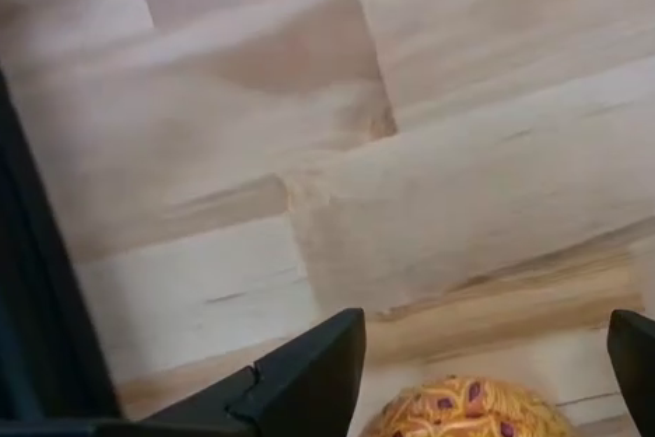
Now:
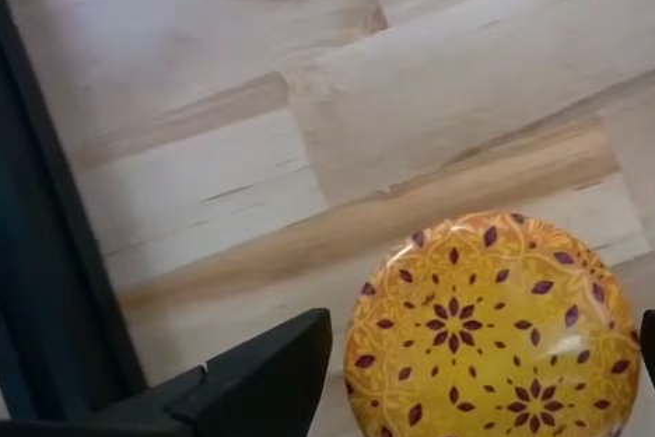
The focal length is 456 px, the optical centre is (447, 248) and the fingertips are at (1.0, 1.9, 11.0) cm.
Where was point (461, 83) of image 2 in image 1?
[474, 200]
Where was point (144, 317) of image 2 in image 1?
[143, 411]
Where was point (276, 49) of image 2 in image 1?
[276, 150]
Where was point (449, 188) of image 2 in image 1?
[453, 316]
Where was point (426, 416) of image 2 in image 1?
out of view
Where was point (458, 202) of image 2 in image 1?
[462, 331]
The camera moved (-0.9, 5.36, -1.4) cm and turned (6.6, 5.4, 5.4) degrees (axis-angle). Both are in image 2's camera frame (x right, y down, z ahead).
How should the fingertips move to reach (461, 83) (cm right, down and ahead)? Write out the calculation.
Same point in image 1: (474, 200)
Lens distortion: small
With the camera's turn undone = (474, 200) rotated by (-6.6, -5.4, -5.4) degrees = (429, 252)
Shift in y = 252 - 83 = 169 px
Pixels from centre = 252 - 248 = 4 px
Depth = (focal length * move down - pixels from centre * move ahead) / shift = (456 * 5.36 - 4 * (-1.4)) / 169 = (2444.16 - (-5.6)) / 169 = 2449.76 / 169 = 14.5 cm
Right of the camera = (x - centre x) * depth / focal length = (461 - 447) * 14.5 / 456 = 0.4 cm
Down from the camera = (y - centre y) * depth / focal length = (83 - 248) * 14.5 / 456 = -5.2 cm
Offset = (right, down, depth) - fingertips = (0.4, -5.2, 14.5) - (1.0, 1.9, 11.0) = (-0.6, -7.1, 3.5) cm
Would closing now pinch that exact spot? no
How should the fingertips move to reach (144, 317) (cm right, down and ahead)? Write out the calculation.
Same point in image 1: (143, 411)
Lens distortion: small
With the camera's turn undone = (143, 411) rotated by (-6.6, -5.4, -5.4) degrees = (79, 522)
Shift in y = 522 - 317 = 205 px
Pixels from centre = 522 - 248 = 274 px
Depth = (focal length * move down - pixels from centre * move ahead) / shift = (456 * 5.36 - 274 * (-1.4)) / 205 = (2444.16 - (-383.6)) / 205 = 2827.76 / 205 = 13.8 cm
Right of the camera = (x - centre x) * depth / focal length = (144 - 447) * 13.8 / 456 = -9.2 cm
Down from the camera = (y - centre y) * depth / focal length = (317 - 248) * 13.8 / 456 = 2.1 cm
Offset = (right, down, depth) - fingertips = (-9.2, 2.1, 13.8) - (1.0, 1.9, 11.0) = (-10.2, 0.2, 2.8) cm
Would closing now pinch that exact spot? no
